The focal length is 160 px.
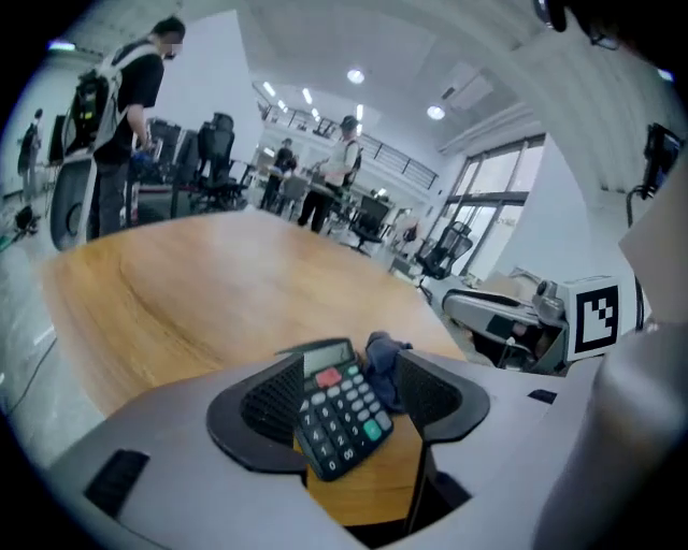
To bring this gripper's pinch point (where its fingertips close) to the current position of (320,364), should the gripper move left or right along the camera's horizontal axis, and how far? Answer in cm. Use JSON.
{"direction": "left", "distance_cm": 4.2}

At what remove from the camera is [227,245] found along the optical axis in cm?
38.7

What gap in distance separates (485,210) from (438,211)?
84.82 inches

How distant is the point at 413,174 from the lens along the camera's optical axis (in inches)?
209.56

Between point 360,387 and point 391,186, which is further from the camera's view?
point 391,186

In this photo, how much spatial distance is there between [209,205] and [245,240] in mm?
1897

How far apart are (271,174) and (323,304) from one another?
3.306 m

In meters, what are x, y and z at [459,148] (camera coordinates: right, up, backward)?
(3.908, 4.405, -4.218)

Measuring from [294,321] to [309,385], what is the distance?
0.445 feet

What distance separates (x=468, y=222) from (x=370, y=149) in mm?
4160

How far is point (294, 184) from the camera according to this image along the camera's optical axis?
236.3 cm

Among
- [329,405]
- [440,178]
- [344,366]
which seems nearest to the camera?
[329,405]

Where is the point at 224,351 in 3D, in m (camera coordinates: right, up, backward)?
(-0.160, -0.101, -0.168)

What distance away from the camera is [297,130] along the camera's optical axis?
4.633m

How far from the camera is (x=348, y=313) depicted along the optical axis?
14.83 inches

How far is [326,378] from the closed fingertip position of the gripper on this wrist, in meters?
0.102

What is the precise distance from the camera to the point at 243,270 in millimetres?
333

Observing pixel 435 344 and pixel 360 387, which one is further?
pixel 435 344

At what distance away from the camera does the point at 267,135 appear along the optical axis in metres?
4.564

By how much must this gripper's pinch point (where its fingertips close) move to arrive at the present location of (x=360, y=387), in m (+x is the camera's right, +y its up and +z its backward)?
(0.007, -0.090, -0.070)

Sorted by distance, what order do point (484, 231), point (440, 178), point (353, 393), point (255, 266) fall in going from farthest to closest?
point (440, 178) → point (484, 231) → point (255, 266) → point (353, 393)

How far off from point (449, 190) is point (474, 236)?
262.2 cm

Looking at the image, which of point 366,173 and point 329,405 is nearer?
point 329,405

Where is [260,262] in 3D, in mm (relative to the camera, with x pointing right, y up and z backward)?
(-228, 28, -394)

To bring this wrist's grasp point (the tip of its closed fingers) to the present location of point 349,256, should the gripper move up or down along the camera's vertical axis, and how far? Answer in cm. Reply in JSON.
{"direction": "up", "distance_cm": 14.3}

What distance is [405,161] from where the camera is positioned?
5138mm

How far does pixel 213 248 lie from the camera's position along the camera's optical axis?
0.342 m
